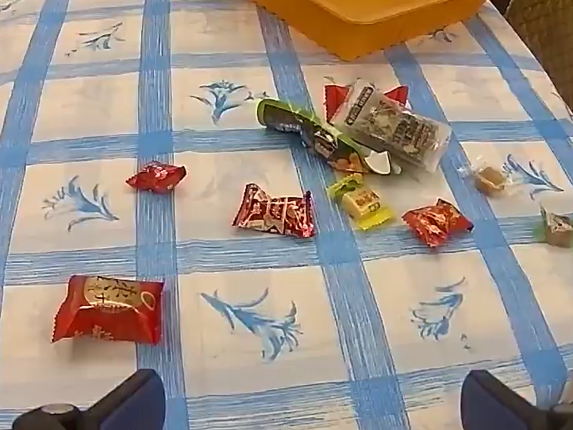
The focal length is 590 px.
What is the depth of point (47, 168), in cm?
42.8
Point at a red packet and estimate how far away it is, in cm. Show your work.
Location: (107, 310)
Opposite edges: (106, 340), (108, 277)
Size in the image = √((108 − 106)² + (340 − 277)²) = 63 px
Actual size ≈ 3.7 cm
Depth = focal length × actual size / size in the image = 590 × 3.7 / 63 = 34.7 cm
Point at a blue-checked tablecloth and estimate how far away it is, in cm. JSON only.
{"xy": [10, 114], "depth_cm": 46.4}
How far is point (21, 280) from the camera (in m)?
0.359
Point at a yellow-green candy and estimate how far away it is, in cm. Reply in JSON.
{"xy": [363, 202], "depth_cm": 42.4}
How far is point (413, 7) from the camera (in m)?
0.520
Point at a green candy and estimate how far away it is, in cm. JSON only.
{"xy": [560, 228], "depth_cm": 42.9}
